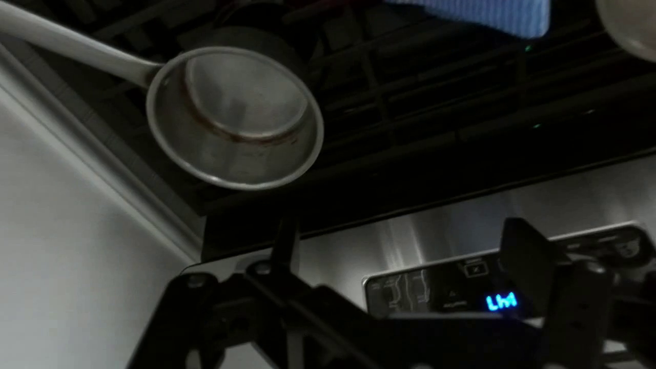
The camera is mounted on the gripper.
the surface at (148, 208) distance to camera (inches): 23
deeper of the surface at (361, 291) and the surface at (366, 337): surface at (361, 291)
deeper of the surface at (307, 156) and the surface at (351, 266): surface at (351, 266)
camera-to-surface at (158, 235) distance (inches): 24
